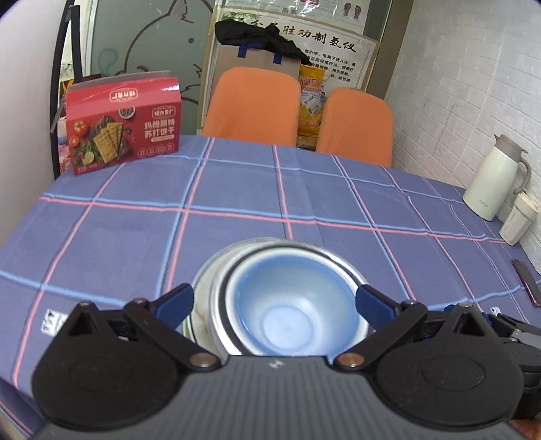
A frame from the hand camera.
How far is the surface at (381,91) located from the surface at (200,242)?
1.53 m
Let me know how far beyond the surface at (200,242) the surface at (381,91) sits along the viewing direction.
1.03 m
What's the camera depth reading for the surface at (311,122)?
1.32 m
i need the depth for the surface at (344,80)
1.29 m
